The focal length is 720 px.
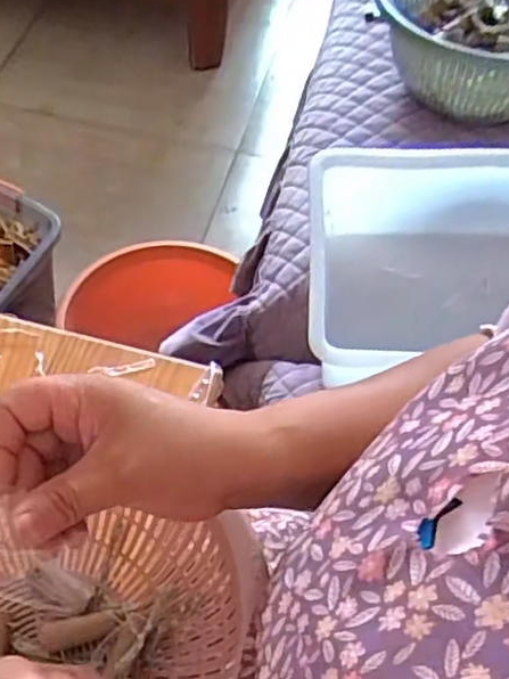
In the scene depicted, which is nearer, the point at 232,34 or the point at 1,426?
the point at 1,426

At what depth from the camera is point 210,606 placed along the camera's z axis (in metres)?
0.441

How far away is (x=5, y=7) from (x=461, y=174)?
134.4 centimetres

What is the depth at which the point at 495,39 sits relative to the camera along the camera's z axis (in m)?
0.951

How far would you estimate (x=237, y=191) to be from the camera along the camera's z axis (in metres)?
1.553

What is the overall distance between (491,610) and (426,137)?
81.7cm

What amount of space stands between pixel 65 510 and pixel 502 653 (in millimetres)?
191

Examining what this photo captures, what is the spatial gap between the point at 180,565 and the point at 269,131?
1355 millimetres

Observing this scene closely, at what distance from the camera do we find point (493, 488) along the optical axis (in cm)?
25.5

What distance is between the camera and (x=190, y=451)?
32.7 centimetres

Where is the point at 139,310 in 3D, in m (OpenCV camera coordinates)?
(-0.207, -0.045, 1.298)

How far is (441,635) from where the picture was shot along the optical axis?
23.1cm

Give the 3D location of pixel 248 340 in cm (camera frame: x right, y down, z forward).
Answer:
(-0.9, 0.6, 85.7)

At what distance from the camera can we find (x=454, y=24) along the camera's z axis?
970mm

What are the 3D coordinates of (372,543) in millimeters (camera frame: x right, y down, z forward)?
(46, 80, 278)

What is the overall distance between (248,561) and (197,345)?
18.81 inches

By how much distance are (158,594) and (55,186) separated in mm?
1213

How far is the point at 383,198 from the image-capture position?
81.6 centimetres

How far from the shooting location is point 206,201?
1.555 m
